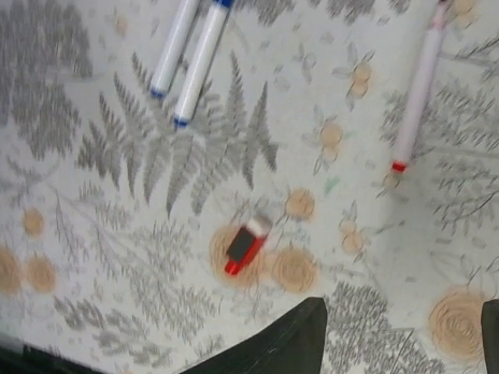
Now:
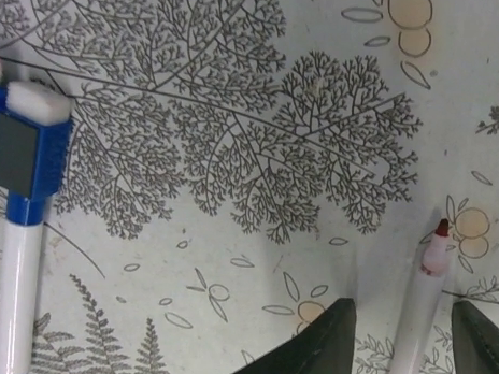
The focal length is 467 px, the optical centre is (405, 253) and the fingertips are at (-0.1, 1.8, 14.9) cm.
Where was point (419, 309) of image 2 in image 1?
[423, 67]
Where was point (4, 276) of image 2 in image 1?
[197, 45]
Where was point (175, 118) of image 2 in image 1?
out of view
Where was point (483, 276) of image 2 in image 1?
[469, 41]
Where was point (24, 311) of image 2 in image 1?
[200, 70]
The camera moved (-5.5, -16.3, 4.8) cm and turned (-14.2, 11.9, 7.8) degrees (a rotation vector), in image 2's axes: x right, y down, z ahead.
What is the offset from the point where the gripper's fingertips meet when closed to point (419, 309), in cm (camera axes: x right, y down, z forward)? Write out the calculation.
Same point in image 1: (423, 67)
Lens distortion: small
With the camera's turn undone = (423, 67) rotated by (14.2, -11.9, -7.8) degrees = (281, -85)
Shift in y = -85 - 309 = -394 px
Pixels from centre = -85 - 253 = -338 px
Depth = (focal length * move down - pixels from centre * move ahead) / shift = (467 * (-16.3) - (-338) * 4.8) / (-394) = (-7612.1 - (-1622.4)) / (-394) = -5989.7 / (-394) = 15.2 cm
Right of the camera = (x - centre x) * depth / focal length = (419 - 405) * 15.2 / 467 = 0.5 cm
Down from the camera = (y - centre y) * depth / focal length = (309 - 253) * 15.2 / 467 = 1.8 cm
Offset = (right, down, depth) - fingertips = (0.5, 1.8, 15.2) - (-0.1, 1.8, 14.9) = (0.6, 0.0, 0.3) cm
Between the fingers? yes
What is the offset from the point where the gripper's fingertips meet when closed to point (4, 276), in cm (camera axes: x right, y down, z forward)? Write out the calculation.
Same point in image 1: (197, 45)
Lens distortion: small
With the camera's turn undone = (197, 45) rotated by (14.2, -11.9, -7.8) degrees = (-30, -111)
Shift in y = -111 - 276 = -387 px
Pixels from centre = -111 - 253 = -364 px
Depth = (focal length * move down - pixels from centre * move ahead) / shift = (467 * (-16.3) - (-364) * 4.8) / (-387) = (-7612.1 - (-1747.2)) / (-387) = -5864.9 / (-387) = 15.2 cm
Right of the camera: about -13.3 cm
Down from the camera: about 0.8 cm
Offset = (right, down, depth) - fingertips = (-13.3, 0.8, 15.2) - (-0.1, 1.8, 14.9) = (-13.2, -1.0, 0.3) cm
Between the fingers? no
